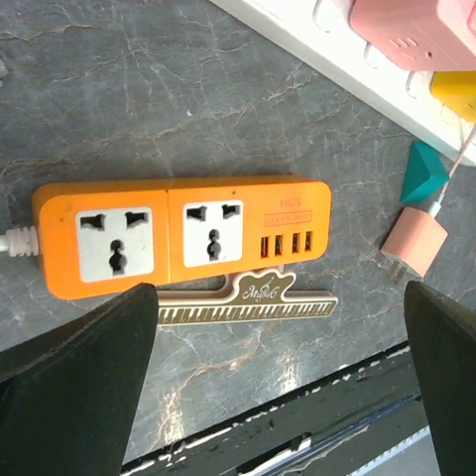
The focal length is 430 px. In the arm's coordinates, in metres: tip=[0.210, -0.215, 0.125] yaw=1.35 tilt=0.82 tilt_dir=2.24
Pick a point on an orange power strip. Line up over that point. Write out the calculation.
Orange power strip: at (168, 230)
Spot straight below the gripper: (185, 238)
Offset right in the image ≈ -0.008 m
Offset up in the image ≈ 0.005 m
Image right, in the arm's axes = (cos(yaw), sin(yaw)) = (cos(1.35), sin(1.35)) = (0.219, 0.976)
Image up, in the arm's axes = (-sin(yaw), cos(yaw)) = (-0.976, 0.219)
Move = offset right × image right + offset up × image up = -0.008 × (0.219, 0.976) + 0.005 × (-0.976, 0.219) = (-0.007, -0.007) m
Goal = tip + move = (0.210, -0.215) + (-0.007, -0.007) = (0.203, -0.222) m
Length of the move = √((-0.007)² + (-0.007)²) = 0.010 m
Lined up before the move (within 0.02 m)? 0.010 < 0.02, so yes
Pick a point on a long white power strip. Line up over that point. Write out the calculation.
Long white power strip: at (302, 24)
Spot straight below the gripper: (185, 238)
Offset right in the image ≈ 0.073 m
Offset up in the image ≈ 0.107 m
Image right, in the arm's axes = (cos(yaw), sin(yaw)) = (cos(1.35), sin(1.35)) = (0.219, 0.976)
Image up, in the arm's axes = (-sin(yaw), cos(yaw)) = (-0.976, 0.219)
Move = offset right × image right + offset up × image up = 0.073 × (0.219, 0.976) + 0.107 × (-0.976, 0.219) = (-0.088, 0.095) m
Goal = tip + move = (0.210, -0.215) + (-0.088, 0.095) = (0.122, -0.120) m
Length of the move = √((-0.088)² + 0.095²) = 0.129 m
Lined up before the move (within 0.02 m)? 0.129 ≥ 0.02, so no
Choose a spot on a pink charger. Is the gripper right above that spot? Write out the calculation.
Pink charger: at (433, 35)
Spot straight below the gripper: (185, 238)
Offset right in the image ≈ 0.119 m
Offset up in the image ≈ 0.097 m
Image right, in the arm's axes = (cos(yaw), sin(yaw)) = (cos(1.35), sin(1.35)) = (0.219, 0.976)
Image up, in the arm's axes = (-sin(yaw), cos(yaw)) = (-0.976, 0.219)
Move = offset right × image right + offset up × image up = 0.119 × (0.219, 0.976) + 0.097 × (-0.976, 0.219) = (-0.069, 0.137) m
Goal = tip + move = (0.210, -0.215) + (-0.069, 0.137) = (0.141, -0.078) m
Length of the move = √((-0.069)² + 0.137²) = 0.153 m
Lined up (within 0.02 m)? 0.153 ≥ 0.02, so no
